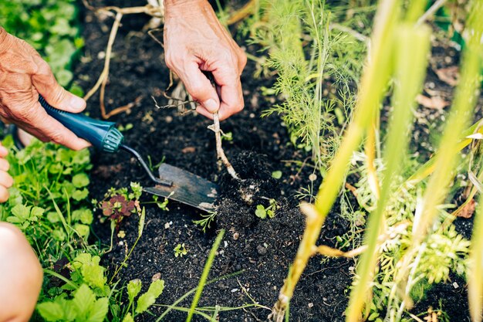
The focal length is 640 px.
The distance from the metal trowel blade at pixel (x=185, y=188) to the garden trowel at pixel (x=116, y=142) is 4.4 inches.
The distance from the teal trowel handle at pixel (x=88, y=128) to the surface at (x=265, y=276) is 12.1 inches.
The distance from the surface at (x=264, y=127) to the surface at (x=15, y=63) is 14.0 inches.
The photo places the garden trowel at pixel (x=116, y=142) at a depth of 33.9 inches.
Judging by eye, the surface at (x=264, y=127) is 37.4 inches from the camera.
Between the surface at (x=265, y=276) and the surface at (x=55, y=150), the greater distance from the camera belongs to the surface at (x=55, y=150).
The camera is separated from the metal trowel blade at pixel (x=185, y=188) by 34.1 inches.
